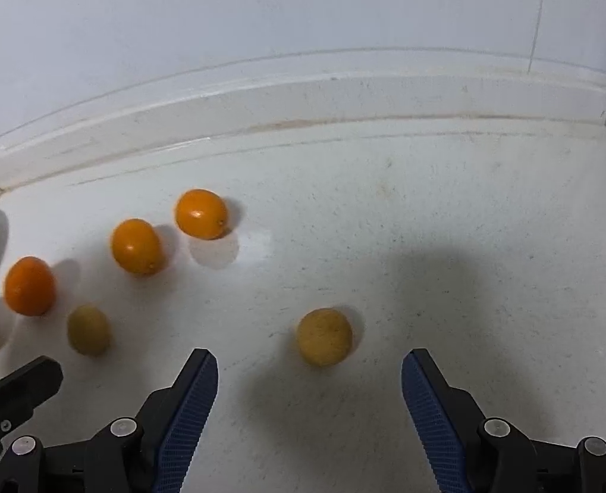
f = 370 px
Prompt: What's the depth of the spot at pixel (180, 470) in this frame, in centimetres? Digits only.
Response: 7.3

Prompt: does the spot at pixel (114, 58) sit closer to the lens than the spot at pixel (560, 316) does
Response: no

Prompt: Estimate how far from the lens the spot at pixel (558, 262) is. Report lengths in centimetres. Digits only.
Response: 19.0

Prompt: What is the distance between the camera and the spot at pixel (131, 288), in centimetres? Digits only.
Response: 20.8

